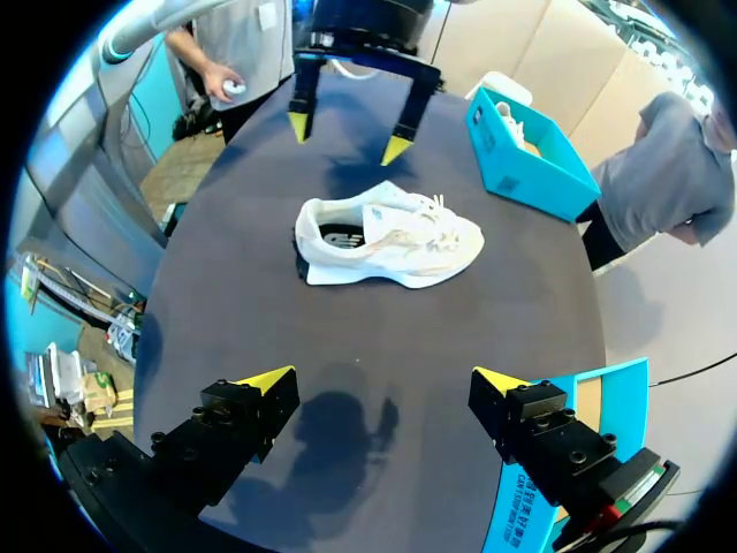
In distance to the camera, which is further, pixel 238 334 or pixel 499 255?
pixel 499 255

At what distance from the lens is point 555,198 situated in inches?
18.15

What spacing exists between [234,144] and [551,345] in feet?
2.738

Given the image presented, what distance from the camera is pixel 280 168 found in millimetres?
427

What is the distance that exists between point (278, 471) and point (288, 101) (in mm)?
886

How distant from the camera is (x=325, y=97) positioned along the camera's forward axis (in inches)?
22.59

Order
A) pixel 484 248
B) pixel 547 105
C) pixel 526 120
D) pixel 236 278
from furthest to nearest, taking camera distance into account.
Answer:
pixel 547 105 → pixel 526 120 → pixel 484 248 → pixel 236 278

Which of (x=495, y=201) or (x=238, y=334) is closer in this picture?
(x=238, y=334)

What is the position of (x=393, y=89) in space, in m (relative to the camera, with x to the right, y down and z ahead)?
(0.029, -0.683, 0.653)

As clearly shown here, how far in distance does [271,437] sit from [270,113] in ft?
2.482

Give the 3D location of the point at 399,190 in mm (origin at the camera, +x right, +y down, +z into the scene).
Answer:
(18, -122, 304)

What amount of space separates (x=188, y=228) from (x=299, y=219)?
0.938ft

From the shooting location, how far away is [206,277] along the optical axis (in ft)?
1.054

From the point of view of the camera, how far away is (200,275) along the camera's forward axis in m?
0.320

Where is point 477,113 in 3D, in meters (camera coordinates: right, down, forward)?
(0.263, -0.485, 0.532)

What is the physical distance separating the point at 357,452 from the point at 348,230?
1.019 feet

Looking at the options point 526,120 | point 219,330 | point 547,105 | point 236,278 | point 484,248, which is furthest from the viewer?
point 547,105

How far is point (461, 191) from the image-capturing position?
1.556 ft

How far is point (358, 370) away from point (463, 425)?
6.99 inches

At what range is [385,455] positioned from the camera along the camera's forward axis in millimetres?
270

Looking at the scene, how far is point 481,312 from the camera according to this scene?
1.226 feet

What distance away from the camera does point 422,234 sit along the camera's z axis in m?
0.304

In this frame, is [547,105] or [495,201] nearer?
[495,201]
